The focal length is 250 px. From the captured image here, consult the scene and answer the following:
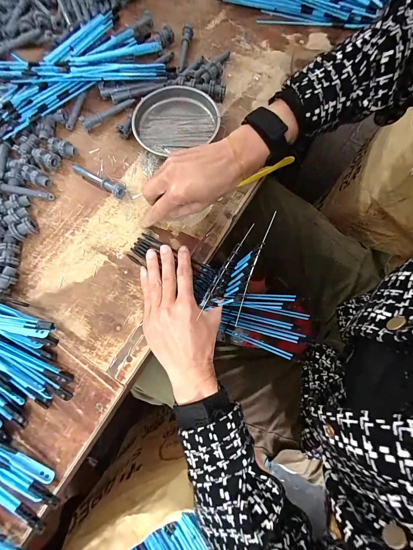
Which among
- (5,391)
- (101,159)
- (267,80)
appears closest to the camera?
(5,391)

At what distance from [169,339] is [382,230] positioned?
49.4cm

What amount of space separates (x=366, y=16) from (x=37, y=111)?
0.578 m

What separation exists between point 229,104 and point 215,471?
51.1 cm

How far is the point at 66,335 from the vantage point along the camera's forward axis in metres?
0.317

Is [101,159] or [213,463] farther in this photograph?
[101,159]

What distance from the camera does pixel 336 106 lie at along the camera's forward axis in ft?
0.897

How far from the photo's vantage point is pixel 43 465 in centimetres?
27.1

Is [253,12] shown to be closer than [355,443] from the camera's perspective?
No

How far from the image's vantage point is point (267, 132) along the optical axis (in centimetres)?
28.0

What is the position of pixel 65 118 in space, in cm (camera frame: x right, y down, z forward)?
(-22.5, -25.1, 40.2)

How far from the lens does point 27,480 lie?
0.848 feet

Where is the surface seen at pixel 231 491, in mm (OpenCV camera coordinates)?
(25, 209, 242)

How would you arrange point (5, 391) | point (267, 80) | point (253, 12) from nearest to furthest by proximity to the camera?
point (5, 391), point (267, 80), point (253, 12)

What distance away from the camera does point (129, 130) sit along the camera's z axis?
390 millimetres

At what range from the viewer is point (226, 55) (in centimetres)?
44.8

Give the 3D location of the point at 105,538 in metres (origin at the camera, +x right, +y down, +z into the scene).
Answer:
(-0.121, 0.316, 0.301)

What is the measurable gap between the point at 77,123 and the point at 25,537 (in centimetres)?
53.6

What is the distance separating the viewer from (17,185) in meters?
0.361

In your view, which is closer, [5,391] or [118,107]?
[5,391]

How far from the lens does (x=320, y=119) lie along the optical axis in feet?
0.917

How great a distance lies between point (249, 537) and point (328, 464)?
0.315 feet

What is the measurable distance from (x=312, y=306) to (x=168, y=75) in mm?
488
